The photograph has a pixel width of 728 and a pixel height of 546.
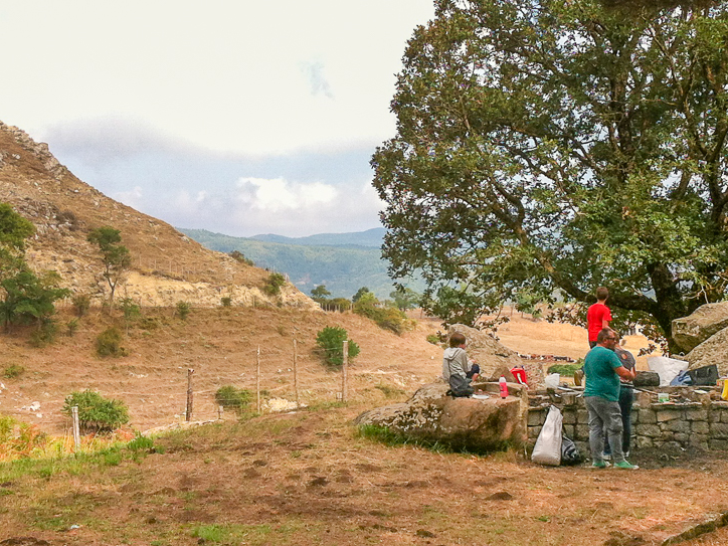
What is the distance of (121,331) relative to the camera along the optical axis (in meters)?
57.6

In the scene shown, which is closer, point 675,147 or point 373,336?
point 675,147

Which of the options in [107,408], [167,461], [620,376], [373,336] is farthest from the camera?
[373,336]

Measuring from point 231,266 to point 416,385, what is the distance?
3384cm

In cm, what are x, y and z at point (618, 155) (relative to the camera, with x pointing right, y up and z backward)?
(607, 281, -1800)

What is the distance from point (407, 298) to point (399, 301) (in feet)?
12.4

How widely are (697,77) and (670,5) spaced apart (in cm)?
1025

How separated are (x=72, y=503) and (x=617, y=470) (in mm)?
7618

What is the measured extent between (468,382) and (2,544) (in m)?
7.38

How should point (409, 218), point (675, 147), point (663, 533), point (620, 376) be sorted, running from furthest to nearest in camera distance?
point (409, 218)
point (675, 147)
point (620, 376)
point (663, 533)

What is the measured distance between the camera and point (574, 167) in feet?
60.8

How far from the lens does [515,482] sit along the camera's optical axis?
10353 mm

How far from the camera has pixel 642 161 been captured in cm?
1756

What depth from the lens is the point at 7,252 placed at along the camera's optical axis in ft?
187

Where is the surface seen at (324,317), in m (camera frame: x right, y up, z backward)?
(-3.68, -4.05, -68.55)

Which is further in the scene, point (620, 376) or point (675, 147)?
point (675, 147)

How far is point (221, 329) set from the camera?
61.9 metres

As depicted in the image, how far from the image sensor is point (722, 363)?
13.4 metres

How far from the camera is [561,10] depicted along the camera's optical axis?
55.5 ft

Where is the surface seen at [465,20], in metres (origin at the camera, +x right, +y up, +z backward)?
(2.54, 6.36, -18.79)

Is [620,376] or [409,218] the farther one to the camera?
[409,218]

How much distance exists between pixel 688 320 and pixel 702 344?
126 cm

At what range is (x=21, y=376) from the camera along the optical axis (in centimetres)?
4688
